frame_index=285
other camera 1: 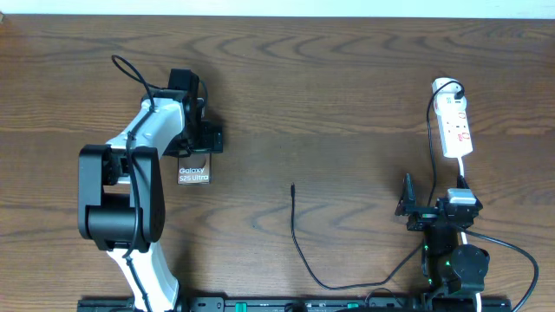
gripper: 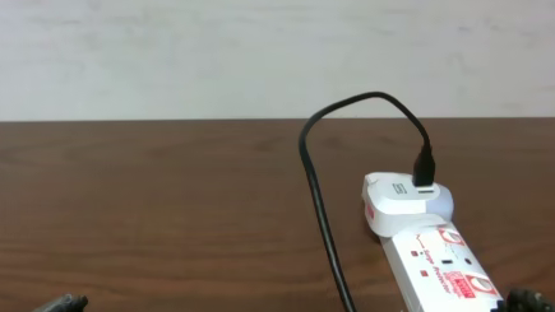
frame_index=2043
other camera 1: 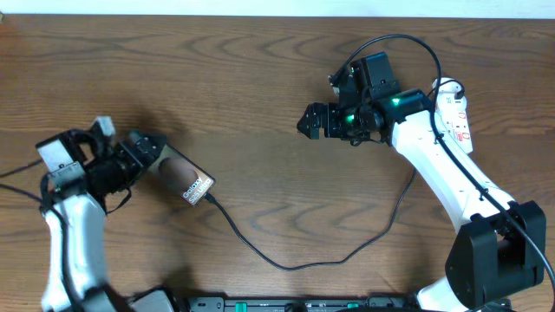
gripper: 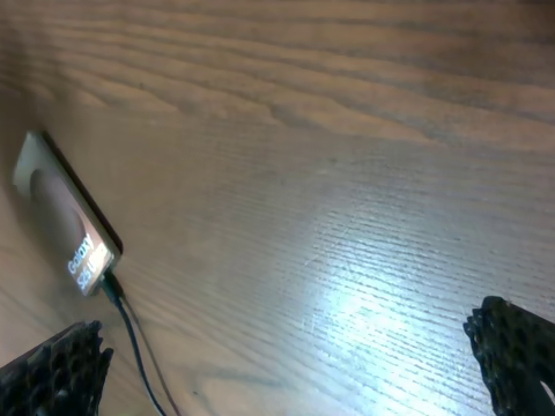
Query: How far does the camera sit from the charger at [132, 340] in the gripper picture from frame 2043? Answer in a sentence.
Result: The distance between the lens and the charger at [132, 340] in the gripper picture from frame 2043 is 34.3 centimeters.
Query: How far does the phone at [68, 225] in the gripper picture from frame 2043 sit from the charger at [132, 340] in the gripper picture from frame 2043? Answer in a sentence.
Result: The actual distance between the charger at [132, 340] in the gripper picture from frame 2043 and the phone at [68, 225] in the gripper picture from frame 2043 is close to 12.4 centimeters.
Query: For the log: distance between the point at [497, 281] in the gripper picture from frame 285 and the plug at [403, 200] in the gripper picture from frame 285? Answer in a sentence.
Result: The point at [497, 281] in the gripper picture from frame 285 and the plug at [403, 200] in the gripper picture from frame 285 are 9.7 centimeters apart.
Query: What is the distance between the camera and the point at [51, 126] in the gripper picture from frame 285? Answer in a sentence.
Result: The distance from the camera to the point at [51, 126] in the gripper picture from frame 285 is 60.6 centimeters.
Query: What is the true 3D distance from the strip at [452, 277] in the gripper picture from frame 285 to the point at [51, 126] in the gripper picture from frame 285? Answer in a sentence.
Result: The actual distance between the strip at [452, 277] in the gripper picture from frame 285 and the point at [51, 126] in the gripper picture from frame 285 is close to 56.7 centimeters.
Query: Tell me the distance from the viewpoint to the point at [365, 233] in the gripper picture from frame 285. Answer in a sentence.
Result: The depth of the point at [365, 233] in the gripper picture from frame 285 is 37.7 centimeters.
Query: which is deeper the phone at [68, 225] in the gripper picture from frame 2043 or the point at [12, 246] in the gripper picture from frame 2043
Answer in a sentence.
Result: Depth comparison of the phone at [68, 225] in the gripper picture from frame 2043 and the point at [12, 246] in the gripper picture from frame 2043: the farther is the point at [12, 246] in the gripper picture from frame 2043.
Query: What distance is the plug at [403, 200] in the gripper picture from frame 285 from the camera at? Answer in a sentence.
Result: The depth of the plug at [403, 200] in the gripper picture from frame 285 is 33.8 centimeters.
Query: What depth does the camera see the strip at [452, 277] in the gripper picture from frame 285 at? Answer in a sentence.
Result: The strip at [452, 277] in the gripper picture from frame 285 has a depth from the camera of 29.3 centimeters.
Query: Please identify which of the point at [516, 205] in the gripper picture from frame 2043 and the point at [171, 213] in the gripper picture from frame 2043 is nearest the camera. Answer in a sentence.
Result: For the point at [516, 205] in the gripper picture from frame 2043 versus the point at [171, 213] in the gripper picture from frame 2043, closer to the camera is the point at [516, 205] in the gripper picture from frame 2043.
